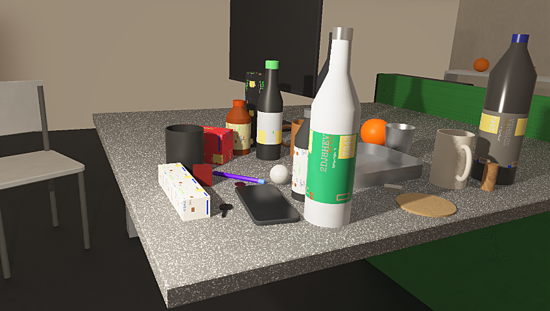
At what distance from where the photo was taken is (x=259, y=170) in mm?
897

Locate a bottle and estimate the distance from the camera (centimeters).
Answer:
(333,140), 60.2 centimeters

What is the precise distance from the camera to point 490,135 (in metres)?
0.86

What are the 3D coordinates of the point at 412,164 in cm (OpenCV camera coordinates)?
(32.0, 2.0, 94.7)

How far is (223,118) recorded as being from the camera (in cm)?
143.2

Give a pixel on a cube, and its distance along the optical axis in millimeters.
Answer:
[203,174], 781 millimeters

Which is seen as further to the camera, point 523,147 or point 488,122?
point 523,147

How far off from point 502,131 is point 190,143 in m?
0.64

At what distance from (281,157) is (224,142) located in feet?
0.53

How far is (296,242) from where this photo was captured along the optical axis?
58.9 cm

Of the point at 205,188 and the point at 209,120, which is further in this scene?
the point at 209,120

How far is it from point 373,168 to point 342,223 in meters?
0.33

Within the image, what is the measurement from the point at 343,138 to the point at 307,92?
22.12 inches

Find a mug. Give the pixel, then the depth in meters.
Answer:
[185, 145], 0.808 meters

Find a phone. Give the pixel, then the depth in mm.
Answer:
(266, 205), 695 mm

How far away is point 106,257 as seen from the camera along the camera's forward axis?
6.872 feet

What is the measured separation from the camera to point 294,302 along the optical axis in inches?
71.05

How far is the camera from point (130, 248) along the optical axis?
219.2 centimetres

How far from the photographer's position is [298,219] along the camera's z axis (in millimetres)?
653

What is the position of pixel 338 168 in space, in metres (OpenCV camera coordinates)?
(0.096, 0.020, 0.614)

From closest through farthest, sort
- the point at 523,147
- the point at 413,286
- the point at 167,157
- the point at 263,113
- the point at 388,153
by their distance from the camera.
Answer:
the point at 167,157 < the point at 263,113 < the point at 388,153 < the point at 523,147 < the point at 413,286
